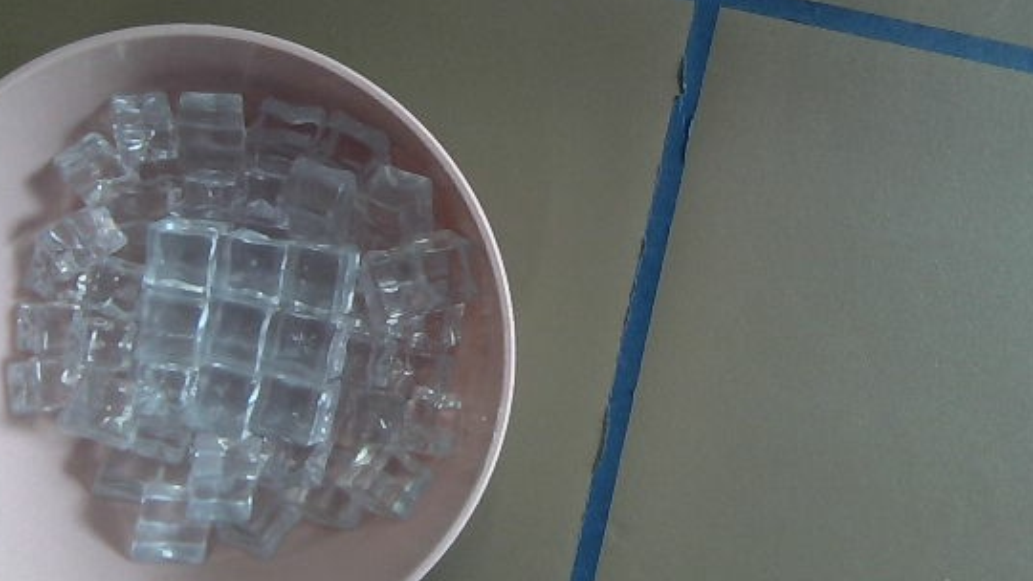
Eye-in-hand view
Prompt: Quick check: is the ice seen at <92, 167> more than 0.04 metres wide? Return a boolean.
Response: false

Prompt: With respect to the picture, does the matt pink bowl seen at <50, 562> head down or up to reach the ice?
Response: up

